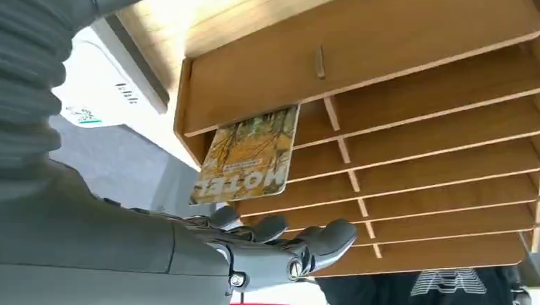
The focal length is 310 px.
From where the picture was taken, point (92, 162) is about 217.0 cm away.
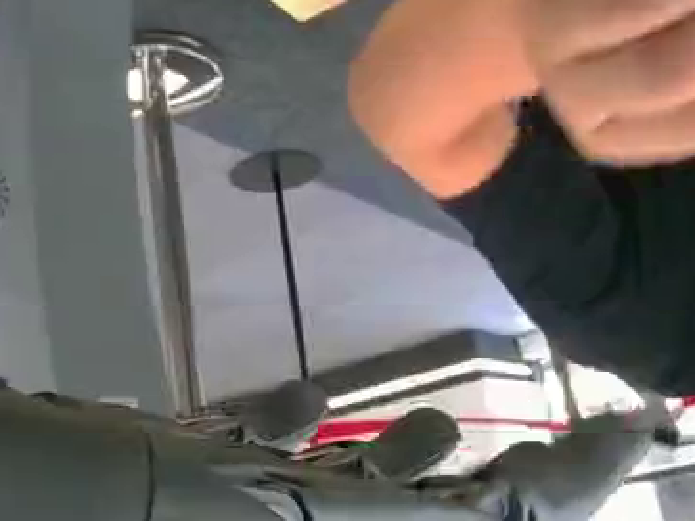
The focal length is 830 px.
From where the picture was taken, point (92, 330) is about 125.9 cm away.
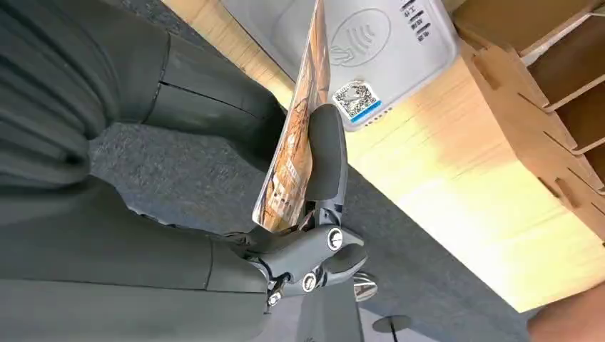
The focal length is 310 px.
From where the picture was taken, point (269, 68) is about 21.4 cm away.
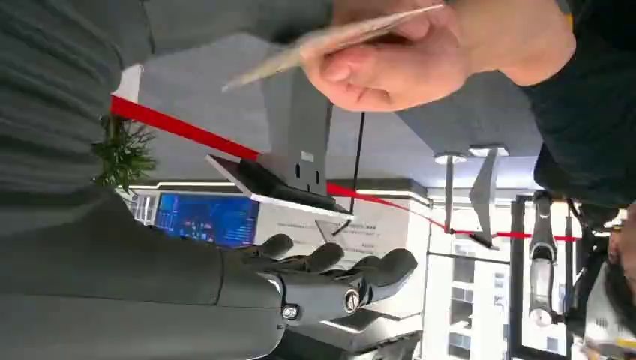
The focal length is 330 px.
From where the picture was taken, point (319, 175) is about 120.4 cm away.
